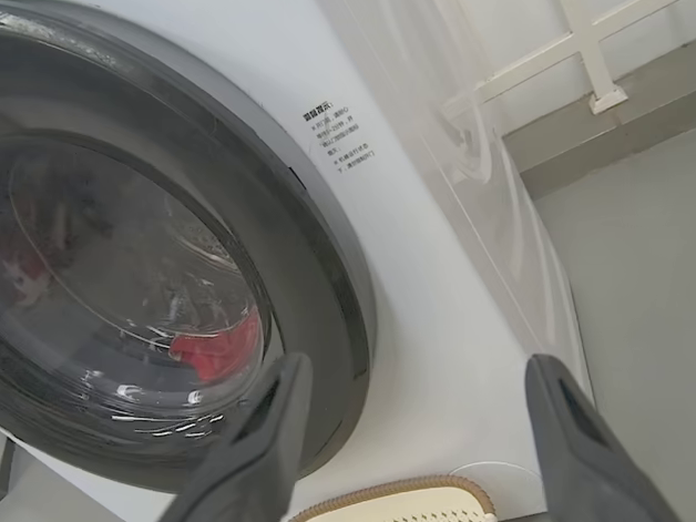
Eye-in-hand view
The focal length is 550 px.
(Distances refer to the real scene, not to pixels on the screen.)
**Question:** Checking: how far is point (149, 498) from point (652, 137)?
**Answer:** 1081 mm

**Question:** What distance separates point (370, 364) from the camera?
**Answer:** 417 mm

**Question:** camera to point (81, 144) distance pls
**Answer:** 383 mm

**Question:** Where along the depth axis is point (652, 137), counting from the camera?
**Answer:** 1048 mm

